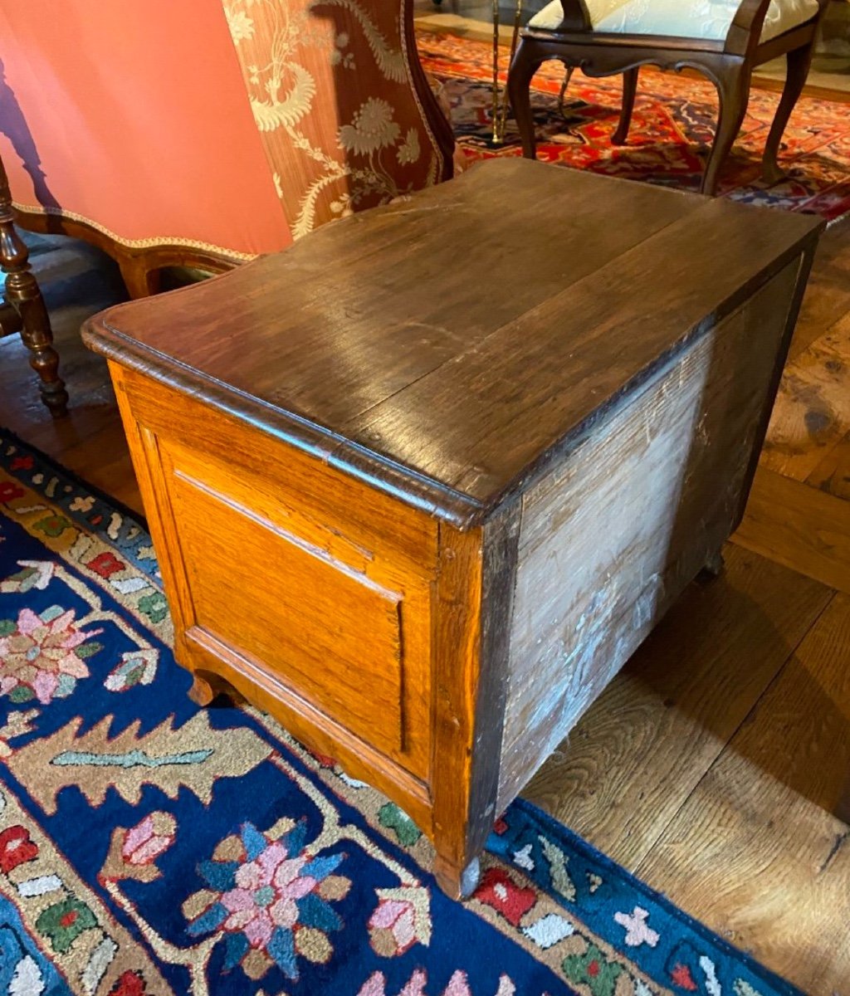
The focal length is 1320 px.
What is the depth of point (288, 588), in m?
1.306
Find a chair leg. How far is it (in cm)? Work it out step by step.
Pixel: (786, 108)
Edge pixels: (766, 181), (804, 46)
Size in the image = sqrt((804 - 766)^2 + (181 - 46)^2) = 140 px
Real size ≈ 32.7 cm
Depth = focal length * real size / size in the image = 1320 * 32.7 / 140 = 308.3 cm
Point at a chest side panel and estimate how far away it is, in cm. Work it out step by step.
Pixel: (635, 524)
Edge pixels: (500, 803), (798, 261)
Size in the image = sqrt((798 - 500)^2 + (803 - 261)^2) = 619 px
Real size ≈ 64.0 cm
Depth = focal length * real size / size in the image = 1320 * 64.0 / 619 = 136.5 cm
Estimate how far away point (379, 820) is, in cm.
146.4
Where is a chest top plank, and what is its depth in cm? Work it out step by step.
Pixel: (450, 344)
Edge pixels: (95, 349), (813, 234)
Size in the image = sqrt((813 - 95)^2 + (349 - 234)^2) = 727 px
Real size ≈ 69.8 cm
Depth = focal length * real size / size in the image = 1320 * 69.8 / 727 = 126.7 cm
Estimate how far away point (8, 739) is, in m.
1.552
